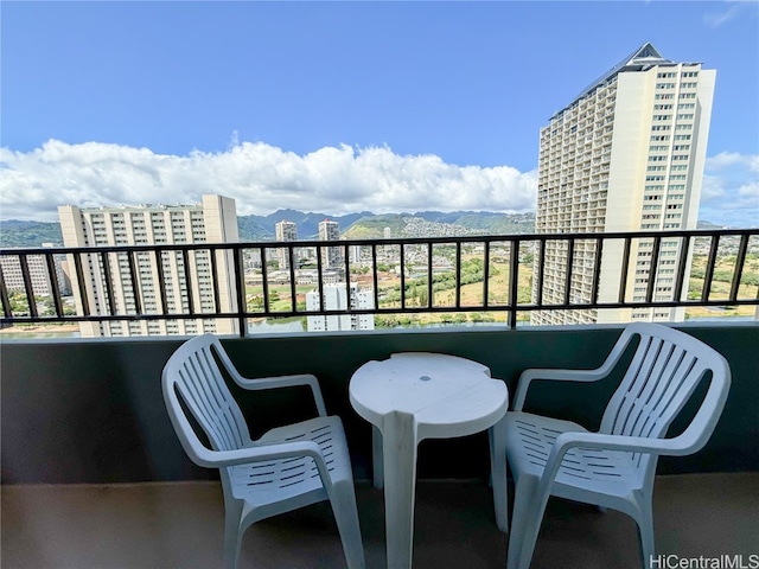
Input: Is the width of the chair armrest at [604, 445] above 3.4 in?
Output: no
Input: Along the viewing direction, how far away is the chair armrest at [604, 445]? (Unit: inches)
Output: 35.0
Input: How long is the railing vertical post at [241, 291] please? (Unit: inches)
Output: 14.3
